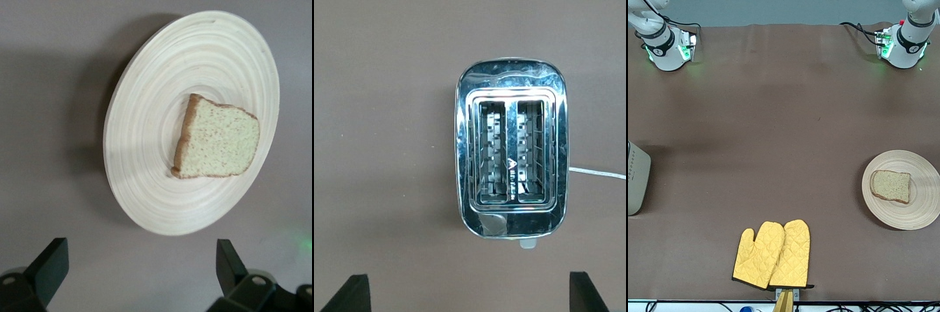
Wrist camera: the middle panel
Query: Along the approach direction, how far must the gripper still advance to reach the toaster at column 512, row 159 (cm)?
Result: About 31.1 centimeters
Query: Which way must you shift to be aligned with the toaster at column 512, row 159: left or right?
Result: Right
